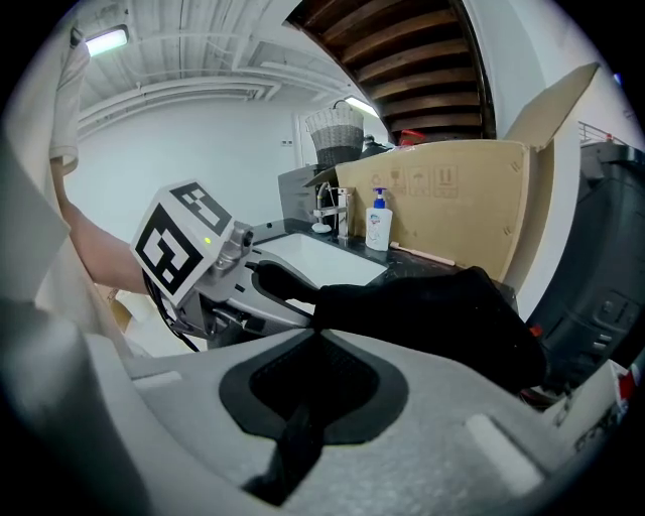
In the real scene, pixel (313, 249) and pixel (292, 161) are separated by 2442 millimetres, point to point.
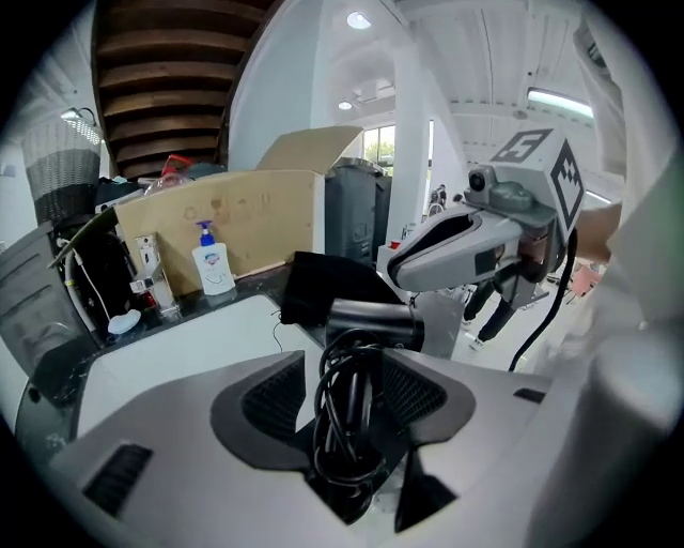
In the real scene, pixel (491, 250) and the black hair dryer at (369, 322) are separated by 134 millimetres, point to point.
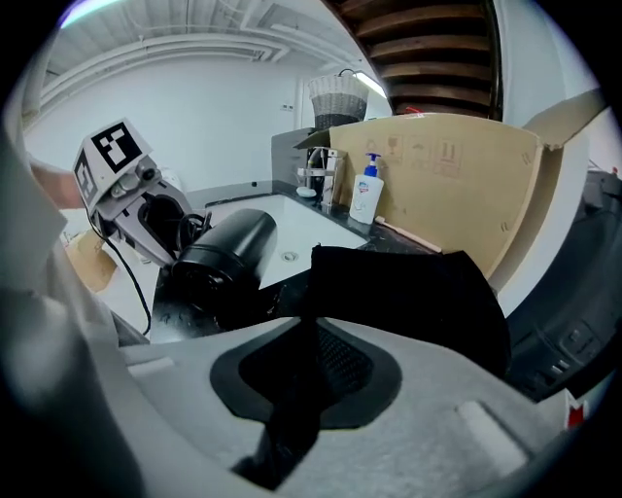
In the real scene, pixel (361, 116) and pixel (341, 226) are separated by 993 millimetres, point to point.
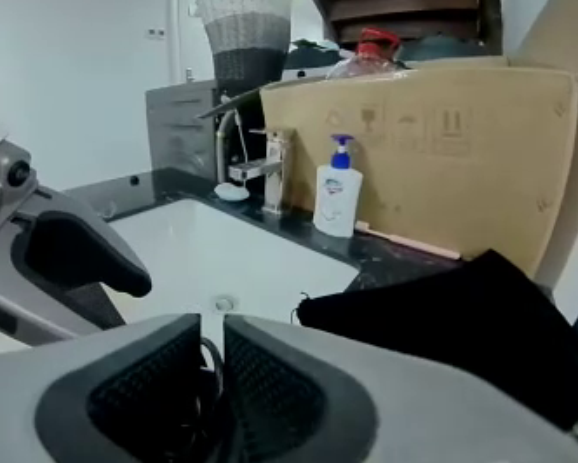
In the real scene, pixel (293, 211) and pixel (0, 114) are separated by 2287 millimetres, point to point.
